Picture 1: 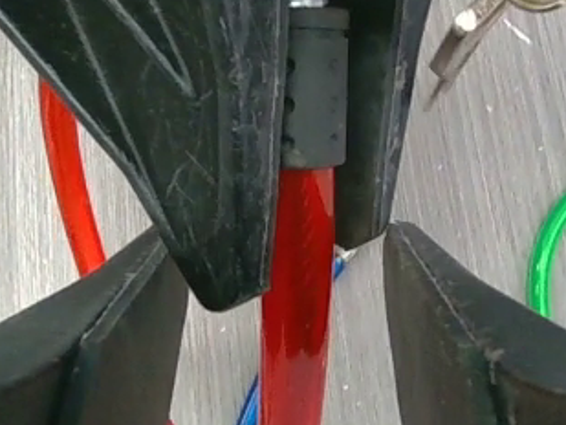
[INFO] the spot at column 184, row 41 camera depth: 0.103 m
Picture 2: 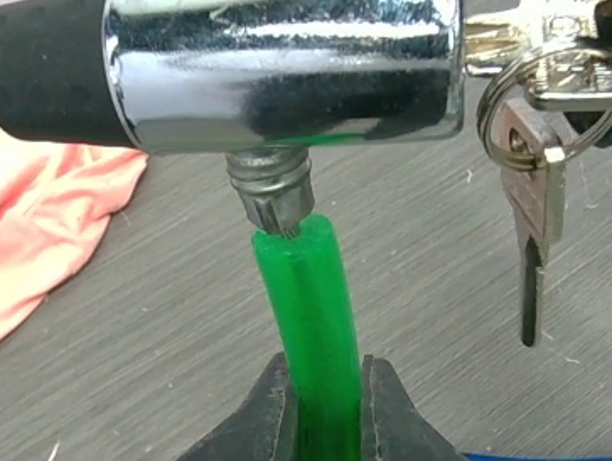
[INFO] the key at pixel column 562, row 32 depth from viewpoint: 0.076 m
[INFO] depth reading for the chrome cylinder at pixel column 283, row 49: 0.071 m
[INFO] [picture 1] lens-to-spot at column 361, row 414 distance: 0.431 m
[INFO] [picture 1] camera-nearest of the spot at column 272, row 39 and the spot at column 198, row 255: The spot at column 272, row 39
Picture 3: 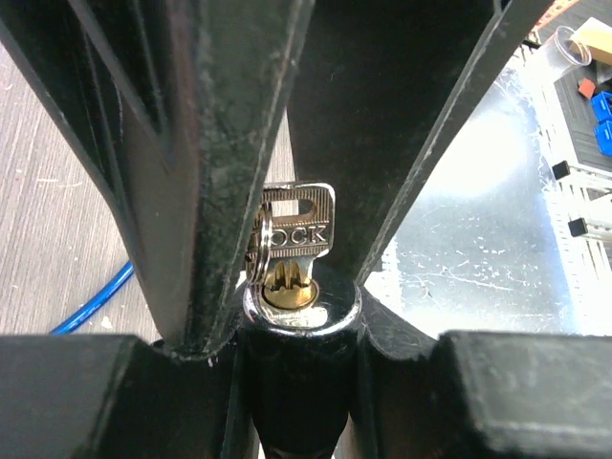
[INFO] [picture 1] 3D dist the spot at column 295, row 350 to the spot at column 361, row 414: 0.316 m
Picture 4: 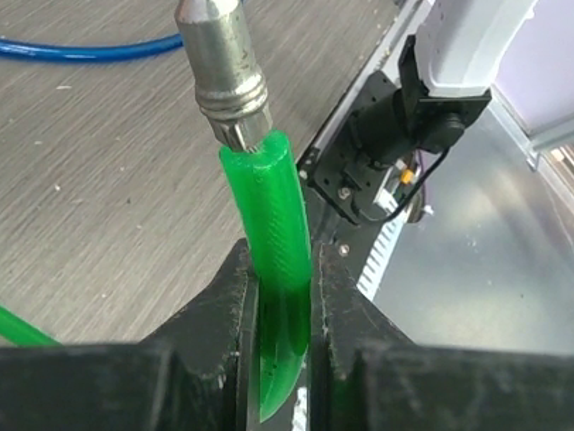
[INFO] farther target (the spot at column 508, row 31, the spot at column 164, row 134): The spot at column 164, row 134
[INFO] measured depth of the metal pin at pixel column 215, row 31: 0.077 m
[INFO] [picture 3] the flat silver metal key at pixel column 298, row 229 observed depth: 0.071 m
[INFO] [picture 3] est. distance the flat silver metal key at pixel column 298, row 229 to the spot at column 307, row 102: 0.036 m
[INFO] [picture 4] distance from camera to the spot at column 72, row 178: 0.378 m
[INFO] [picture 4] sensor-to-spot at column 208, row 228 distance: 0.434 m
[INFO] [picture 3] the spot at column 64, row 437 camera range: 0.030 m
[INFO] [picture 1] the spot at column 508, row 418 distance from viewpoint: 0.067 m
